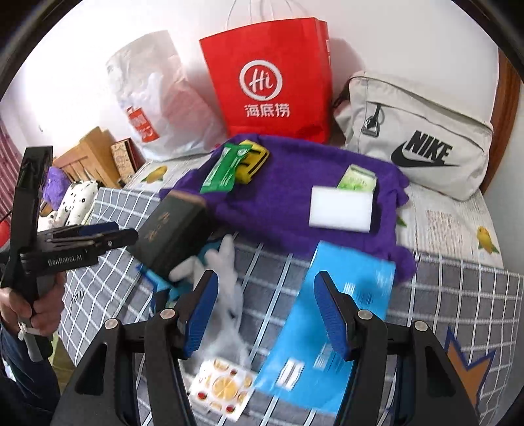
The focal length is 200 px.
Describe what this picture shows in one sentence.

Black grippers are held over a bed with a checked cover, where a purple cloth, a blue box-like item, small packets and several bags are spread out.

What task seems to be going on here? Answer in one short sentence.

Someone seems to be using hand-held grippers to handle or sort items on a bed.

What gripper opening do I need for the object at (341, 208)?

Approximately 5.0 cm.

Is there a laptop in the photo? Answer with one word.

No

